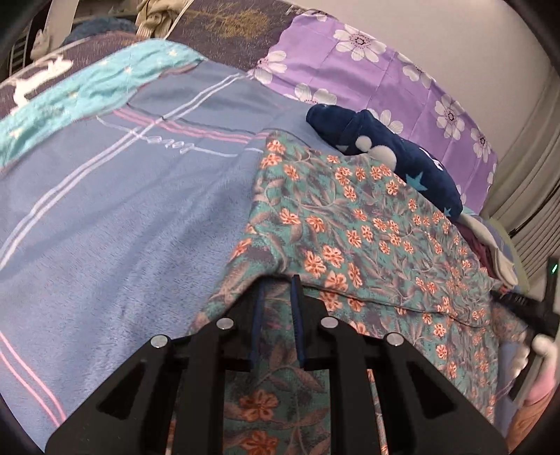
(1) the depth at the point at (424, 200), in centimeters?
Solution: 26.6 cm.
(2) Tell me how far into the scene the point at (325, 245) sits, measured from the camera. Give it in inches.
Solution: 6.3 in.
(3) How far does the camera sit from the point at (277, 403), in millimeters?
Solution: 83 mm.
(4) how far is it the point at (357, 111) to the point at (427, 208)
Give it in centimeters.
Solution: 65.3 cm.
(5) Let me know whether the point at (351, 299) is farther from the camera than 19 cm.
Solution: No.
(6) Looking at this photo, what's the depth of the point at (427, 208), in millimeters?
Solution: 266 mm.
